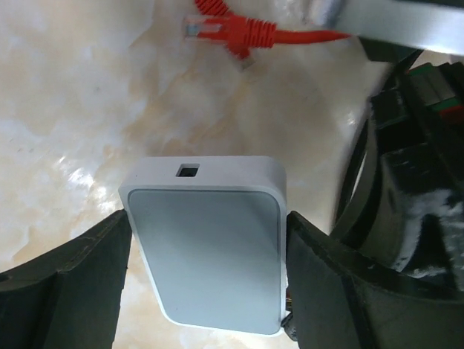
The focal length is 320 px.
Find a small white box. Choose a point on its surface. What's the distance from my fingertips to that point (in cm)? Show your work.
Where the fingertips would meet: pixel (203, 220), depth ~ 14.9 cm
Small white box: pixel (203, 201), depth ~ 12.3 cm
Ahead = object depth - fingertip depth = 12.3 - 14.9 = -2.6 cm
Right of the fingertips ~ 0.0 cm
Down from the fingertips ~ -1.1 cm
Distance = sqrt(ahead**2 + right**2 + down**2) = sqrt((-2.6)**2 + 0.0**2 + (-1.1)**2) = 2.8 cm
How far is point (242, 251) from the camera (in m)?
0.135
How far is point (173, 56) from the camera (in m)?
0.170
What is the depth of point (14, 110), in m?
0.171
